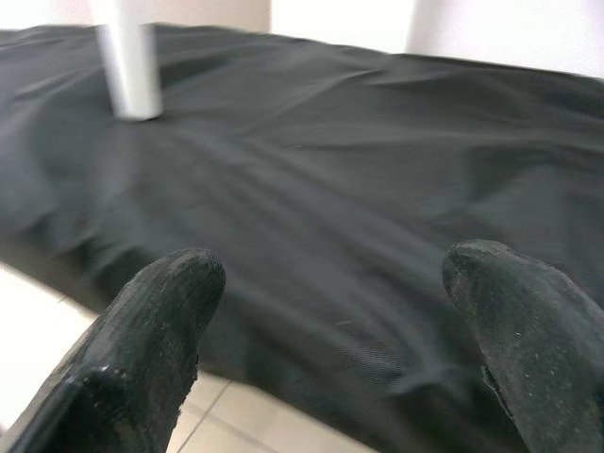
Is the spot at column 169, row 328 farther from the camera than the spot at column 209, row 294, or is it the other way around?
spot at column 209, row 294

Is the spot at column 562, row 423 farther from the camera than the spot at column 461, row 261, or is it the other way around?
spot at column 461, row 261

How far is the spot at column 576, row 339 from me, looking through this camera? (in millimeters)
60

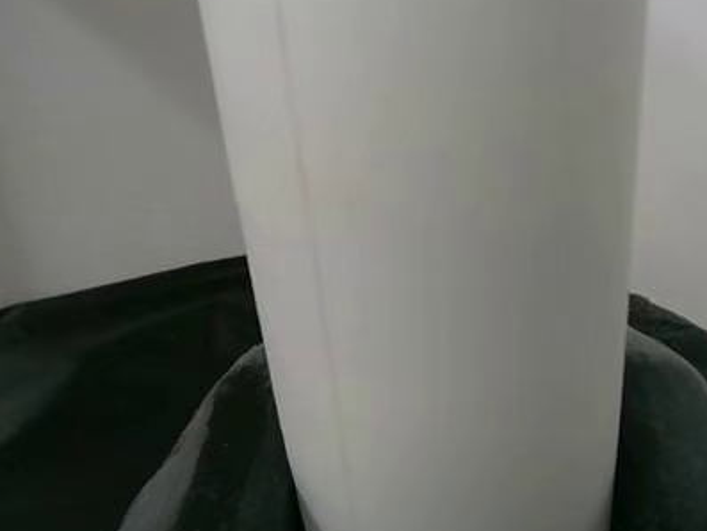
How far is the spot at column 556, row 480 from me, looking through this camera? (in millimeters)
58

